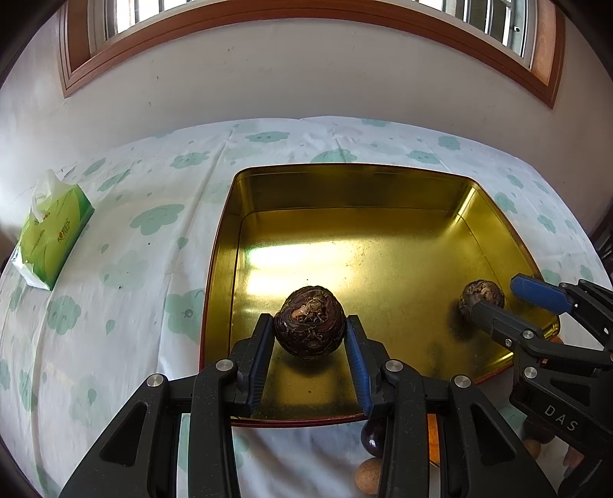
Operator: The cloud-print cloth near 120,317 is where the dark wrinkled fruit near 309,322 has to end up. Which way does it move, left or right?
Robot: left
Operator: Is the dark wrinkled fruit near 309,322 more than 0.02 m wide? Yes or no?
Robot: Yes.
